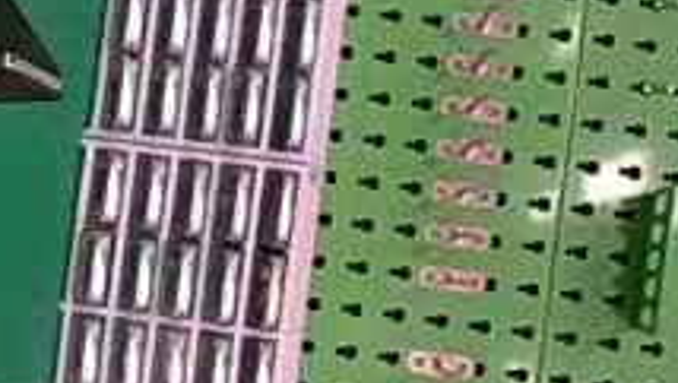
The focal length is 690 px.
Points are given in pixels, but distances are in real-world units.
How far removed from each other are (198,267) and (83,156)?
6.10 inches

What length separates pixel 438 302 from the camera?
783 millimetres

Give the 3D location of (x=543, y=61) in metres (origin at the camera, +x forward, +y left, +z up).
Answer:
(0.802, -0.237, 0.150)

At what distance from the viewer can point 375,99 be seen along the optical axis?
2.728ft

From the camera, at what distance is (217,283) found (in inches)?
25.52

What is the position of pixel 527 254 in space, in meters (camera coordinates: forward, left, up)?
(0.781, -0.217, -0.074)

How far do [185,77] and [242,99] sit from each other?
59 millimetres

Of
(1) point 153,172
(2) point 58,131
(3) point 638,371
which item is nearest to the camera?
(2) point 58,131

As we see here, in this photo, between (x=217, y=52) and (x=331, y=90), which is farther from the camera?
(x=331, y=90)

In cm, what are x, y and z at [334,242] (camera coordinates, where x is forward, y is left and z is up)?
(79.7, 0.5, -6.0)

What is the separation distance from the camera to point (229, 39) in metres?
0.672

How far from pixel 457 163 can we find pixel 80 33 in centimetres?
42.0

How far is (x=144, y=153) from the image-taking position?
2.179 ft

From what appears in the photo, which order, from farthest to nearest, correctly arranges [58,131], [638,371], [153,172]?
[638,371] > [153,172] > [58,131]

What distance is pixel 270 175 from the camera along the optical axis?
65.5 cm

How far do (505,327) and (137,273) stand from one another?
410 mm

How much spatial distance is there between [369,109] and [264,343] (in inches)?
12.34

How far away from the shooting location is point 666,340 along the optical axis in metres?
0.758

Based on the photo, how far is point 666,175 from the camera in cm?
78.7

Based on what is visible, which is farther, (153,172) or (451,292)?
(451,292)

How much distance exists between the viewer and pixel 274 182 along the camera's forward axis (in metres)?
0.653

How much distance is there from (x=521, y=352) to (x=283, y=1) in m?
0.461

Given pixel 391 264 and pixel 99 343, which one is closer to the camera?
pixel 99 343
